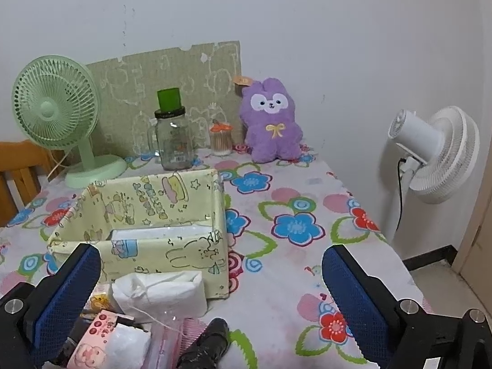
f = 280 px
Scanning the picture left to right like English text, which would you reach first, the green desk fan or the purple plush rabbit?

the green desk fan

If a finger tracing straight across the picture must touch the purple plush rabbit before the green desk fan, does it start from the right or left?

right

